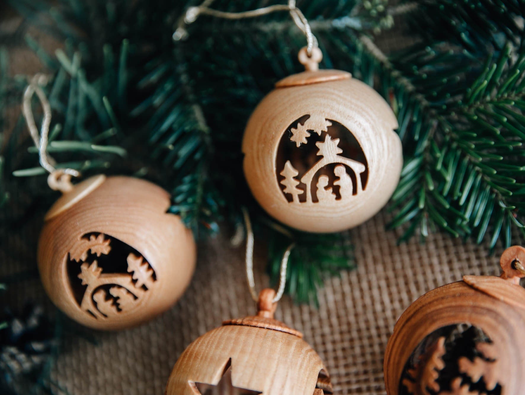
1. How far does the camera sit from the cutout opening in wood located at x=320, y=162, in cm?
20.8
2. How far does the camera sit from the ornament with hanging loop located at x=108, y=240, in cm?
21.7
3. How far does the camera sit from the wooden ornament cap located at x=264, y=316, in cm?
21.8
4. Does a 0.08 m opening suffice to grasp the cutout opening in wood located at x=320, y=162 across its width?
yes
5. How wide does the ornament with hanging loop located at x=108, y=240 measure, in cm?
5.5
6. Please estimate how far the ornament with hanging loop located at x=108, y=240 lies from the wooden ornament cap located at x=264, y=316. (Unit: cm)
6.4
